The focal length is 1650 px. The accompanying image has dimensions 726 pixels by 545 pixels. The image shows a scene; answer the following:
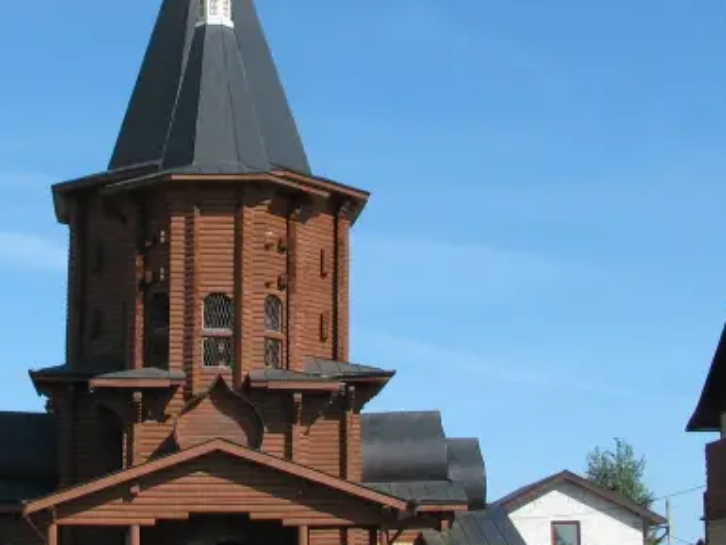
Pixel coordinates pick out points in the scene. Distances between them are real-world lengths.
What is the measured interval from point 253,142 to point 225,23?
366cm

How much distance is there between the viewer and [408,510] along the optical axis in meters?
32.2

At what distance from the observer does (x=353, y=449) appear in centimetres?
3660

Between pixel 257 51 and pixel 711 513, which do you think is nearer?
pixel 711 513

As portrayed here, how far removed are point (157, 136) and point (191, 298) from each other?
489 centimetres

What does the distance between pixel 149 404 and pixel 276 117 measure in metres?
8.14

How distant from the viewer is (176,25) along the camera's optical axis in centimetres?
4019

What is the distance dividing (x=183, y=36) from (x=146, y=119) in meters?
2.40

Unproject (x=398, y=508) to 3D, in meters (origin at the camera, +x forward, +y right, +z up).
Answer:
(31.52, 0.66, -4.45)

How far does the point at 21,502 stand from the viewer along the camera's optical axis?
3605cm

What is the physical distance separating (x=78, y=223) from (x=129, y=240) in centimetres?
175

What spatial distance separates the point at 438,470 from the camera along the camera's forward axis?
38.2 m

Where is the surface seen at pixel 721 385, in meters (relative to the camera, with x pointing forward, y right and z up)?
(34.04, 7.21, -2.27)

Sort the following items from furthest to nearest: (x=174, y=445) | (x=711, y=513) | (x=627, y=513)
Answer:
1. (x=627, y=513)
2. (x=174, y=445)
3. (x=711, y=513)

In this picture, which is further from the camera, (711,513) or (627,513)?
(627,513)

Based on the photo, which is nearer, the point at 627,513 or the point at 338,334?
the point at 338,334

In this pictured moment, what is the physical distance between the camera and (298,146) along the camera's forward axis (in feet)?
129

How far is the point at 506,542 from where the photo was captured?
40.2 meters

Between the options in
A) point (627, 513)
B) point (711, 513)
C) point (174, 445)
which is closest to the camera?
point (711, 513)

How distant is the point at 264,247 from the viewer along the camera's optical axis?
36315 mm

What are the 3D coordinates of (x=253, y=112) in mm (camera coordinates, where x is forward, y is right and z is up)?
(38252, -2546, 3730)

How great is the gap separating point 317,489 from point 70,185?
1075 cm

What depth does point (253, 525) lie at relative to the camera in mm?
34615
